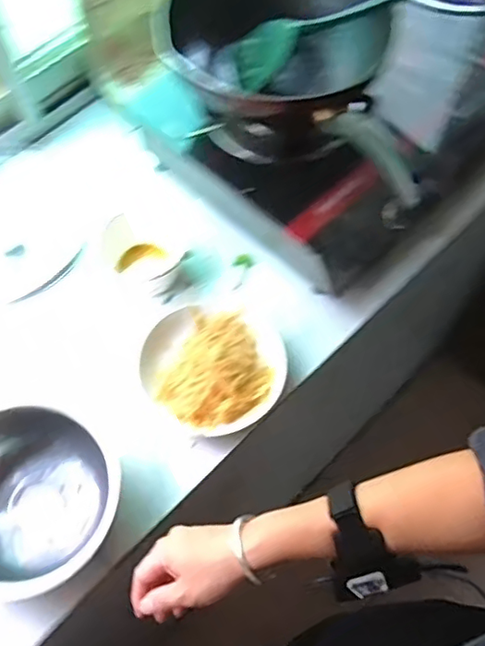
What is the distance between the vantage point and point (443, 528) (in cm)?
39.0

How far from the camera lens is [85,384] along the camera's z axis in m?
0.815

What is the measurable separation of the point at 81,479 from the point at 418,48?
714mm

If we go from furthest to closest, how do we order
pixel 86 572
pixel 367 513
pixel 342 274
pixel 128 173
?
pixel 128 173
pixel 342 274
pixel 86 572
pixel 367 513

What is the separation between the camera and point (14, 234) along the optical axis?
82.6cm

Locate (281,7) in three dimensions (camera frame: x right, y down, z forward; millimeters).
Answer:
(47, -398, 792)

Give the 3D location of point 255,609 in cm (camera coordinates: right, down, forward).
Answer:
(2.6, 56.4, 107.9)

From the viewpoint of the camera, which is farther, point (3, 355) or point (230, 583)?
point (3, 355)

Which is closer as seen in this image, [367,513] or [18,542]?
[367,513]

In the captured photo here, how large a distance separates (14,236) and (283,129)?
398 millimetres

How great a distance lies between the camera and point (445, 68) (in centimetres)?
84.8

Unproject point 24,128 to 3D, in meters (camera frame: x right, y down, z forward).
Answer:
(-0.327, -0.286, 0.883)

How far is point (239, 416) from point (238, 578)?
262 millimetres

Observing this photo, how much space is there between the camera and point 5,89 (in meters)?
0.872

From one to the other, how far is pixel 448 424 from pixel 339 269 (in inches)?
42.20

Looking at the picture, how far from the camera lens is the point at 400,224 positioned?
0.812 metres

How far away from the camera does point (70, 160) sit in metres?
0.892

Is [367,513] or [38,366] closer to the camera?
[367,513]

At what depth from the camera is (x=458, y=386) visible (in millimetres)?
1609

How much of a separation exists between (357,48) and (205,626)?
0.994 metres

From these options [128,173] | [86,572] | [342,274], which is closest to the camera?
[86,572]

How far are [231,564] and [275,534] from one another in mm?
43

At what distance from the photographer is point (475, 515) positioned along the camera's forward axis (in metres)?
0.380
